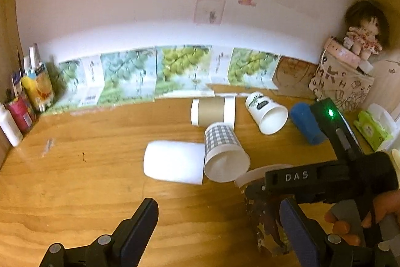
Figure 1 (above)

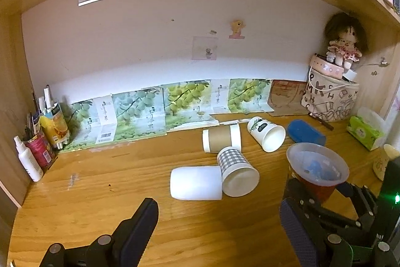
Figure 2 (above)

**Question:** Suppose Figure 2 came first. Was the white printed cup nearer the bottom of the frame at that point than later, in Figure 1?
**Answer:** Yes.

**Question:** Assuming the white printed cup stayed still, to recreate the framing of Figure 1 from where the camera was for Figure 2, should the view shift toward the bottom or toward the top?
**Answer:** Toward the bottom.

